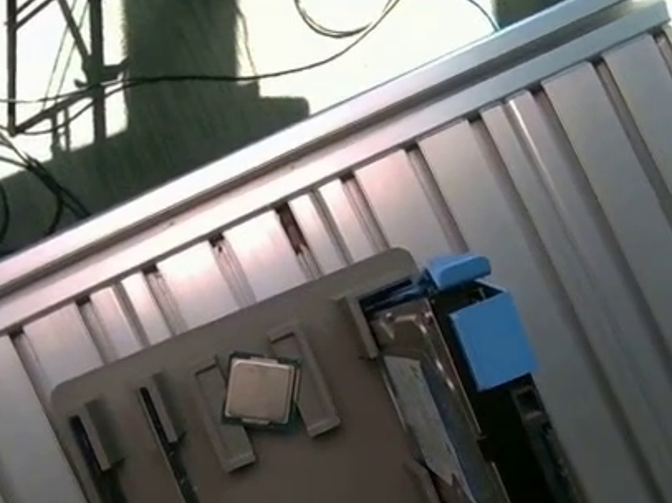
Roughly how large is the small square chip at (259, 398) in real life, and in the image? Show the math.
Real span ≈ 3.5 cm
Endpoints: (256, 426), (265, 358)
Span in the image = √((265 - 256)² + (426 - 358)²) = 69 px
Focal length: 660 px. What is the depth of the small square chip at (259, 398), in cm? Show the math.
Distance = focal length × real span / span in the image = 660 × 3.5 / 69 = 33.5 cm
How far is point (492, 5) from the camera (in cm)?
123.7
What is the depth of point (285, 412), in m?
0.340
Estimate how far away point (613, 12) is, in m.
0.371
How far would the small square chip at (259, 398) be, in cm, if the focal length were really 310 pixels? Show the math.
Distance = focal length × real span / span in the image = 310 × 3.5 / 69 = 15.7 cm
